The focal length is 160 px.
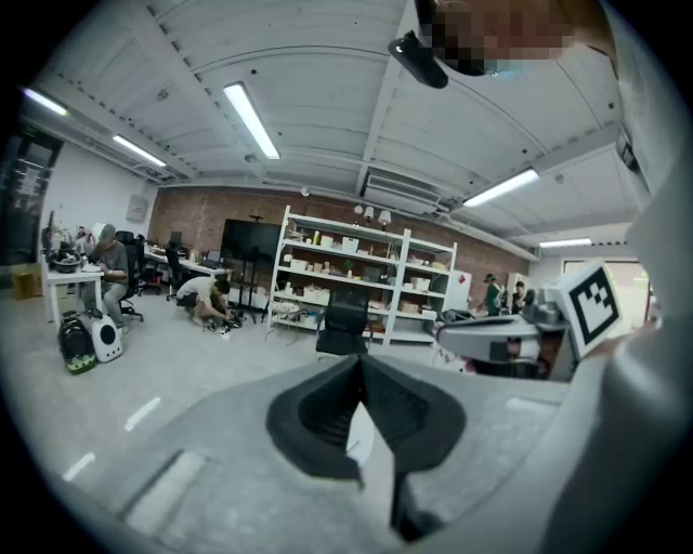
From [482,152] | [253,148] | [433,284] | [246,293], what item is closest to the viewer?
[482,152]

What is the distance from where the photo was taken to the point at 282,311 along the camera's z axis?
2.38 metres

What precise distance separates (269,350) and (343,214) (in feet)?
9.53

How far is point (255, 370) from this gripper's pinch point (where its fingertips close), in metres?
2.10

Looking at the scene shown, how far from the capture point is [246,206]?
3105 mm

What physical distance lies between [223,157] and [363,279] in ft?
12.42

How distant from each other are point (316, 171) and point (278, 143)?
97.7cm

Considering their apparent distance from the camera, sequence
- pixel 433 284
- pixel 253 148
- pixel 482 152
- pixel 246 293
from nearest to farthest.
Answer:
pixel 482 152
pixel 253 148
pixel 246 293
pixel 433 284

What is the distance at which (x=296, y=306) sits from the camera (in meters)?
2.51

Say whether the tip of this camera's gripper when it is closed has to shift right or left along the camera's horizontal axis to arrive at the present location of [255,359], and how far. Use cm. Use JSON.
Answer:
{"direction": "left", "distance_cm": 122.6}

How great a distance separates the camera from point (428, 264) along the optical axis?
3.11m

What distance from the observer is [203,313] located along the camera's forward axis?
6.595 feet

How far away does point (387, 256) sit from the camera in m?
3.10

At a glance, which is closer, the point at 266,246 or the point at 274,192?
the point at 266,246

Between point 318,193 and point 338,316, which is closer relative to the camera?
point 338,316

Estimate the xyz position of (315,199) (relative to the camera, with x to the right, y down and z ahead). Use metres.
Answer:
(-0.788, -1.686, 3.315)

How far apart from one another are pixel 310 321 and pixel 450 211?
373.3 cm

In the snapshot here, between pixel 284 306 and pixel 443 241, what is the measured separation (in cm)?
381.8

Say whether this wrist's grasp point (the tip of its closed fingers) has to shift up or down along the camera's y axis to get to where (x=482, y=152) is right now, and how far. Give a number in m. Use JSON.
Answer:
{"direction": "up", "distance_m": 1.764}

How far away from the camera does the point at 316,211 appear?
331.6 centimetres

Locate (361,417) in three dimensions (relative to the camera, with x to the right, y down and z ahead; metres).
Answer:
(0.086, 1.311, 1.243)

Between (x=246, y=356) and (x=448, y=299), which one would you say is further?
(x=448, y=299)

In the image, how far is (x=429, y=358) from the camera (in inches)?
103.43

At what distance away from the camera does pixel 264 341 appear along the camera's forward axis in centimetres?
221.9

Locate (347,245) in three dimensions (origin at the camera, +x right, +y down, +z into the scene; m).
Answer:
(-0.083, -0.554, 2.804)

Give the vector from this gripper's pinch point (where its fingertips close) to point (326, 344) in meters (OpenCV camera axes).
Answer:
(-0.282, 0.681, 1.563)

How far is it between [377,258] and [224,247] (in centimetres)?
296.1
